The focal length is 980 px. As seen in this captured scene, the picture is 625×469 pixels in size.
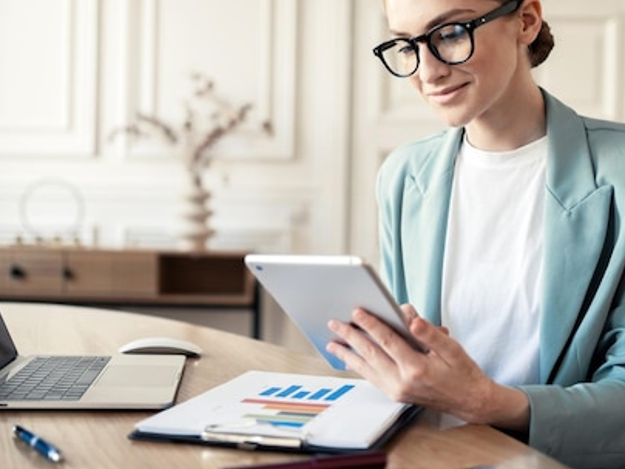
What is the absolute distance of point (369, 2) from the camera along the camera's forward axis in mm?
3869

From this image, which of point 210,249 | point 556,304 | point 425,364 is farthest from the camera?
point 210,249

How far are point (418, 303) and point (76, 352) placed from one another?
53cm

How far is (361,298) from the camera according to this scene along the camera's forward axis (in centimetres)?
102

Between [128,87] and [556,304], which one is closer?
[556,304]

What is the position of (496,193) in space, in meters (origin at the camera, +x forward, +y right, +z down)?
(1.46, 0.27, -0.06)

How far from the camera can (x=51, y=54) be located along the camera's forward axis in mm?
3912

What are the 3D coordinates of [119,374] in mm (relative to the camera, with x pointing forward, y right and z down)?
(1295, -254, 184)

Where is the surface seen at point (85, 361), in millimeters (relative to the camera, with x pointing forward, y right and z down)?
(1404, -324, 182)

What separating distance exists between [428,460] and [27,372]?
0.62 metres

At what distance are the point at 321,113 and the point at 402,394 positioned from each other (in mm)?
2896

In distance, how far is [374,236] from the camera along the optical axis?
390 centimetres

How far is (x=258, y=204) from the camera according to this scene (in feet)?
12.7

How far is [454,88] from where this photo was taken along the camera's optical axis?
1332 mm

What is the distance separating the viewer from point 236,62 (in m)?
3.88

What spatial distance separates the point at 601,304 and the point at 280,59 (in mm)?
2781

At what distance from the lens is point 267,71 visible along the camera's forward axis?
3874mm

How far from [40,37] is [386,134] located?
4.73 feet

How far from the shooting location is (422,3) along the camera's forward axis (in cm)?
130

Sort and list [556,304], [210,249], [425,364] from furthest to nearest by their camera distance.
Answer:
1. [210,249]
2. [556,304]
3. [425,364]

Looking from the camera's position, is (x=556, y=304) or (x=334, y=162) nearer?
(x=556, y=304)

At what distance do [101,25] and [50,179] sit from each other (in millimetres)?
651
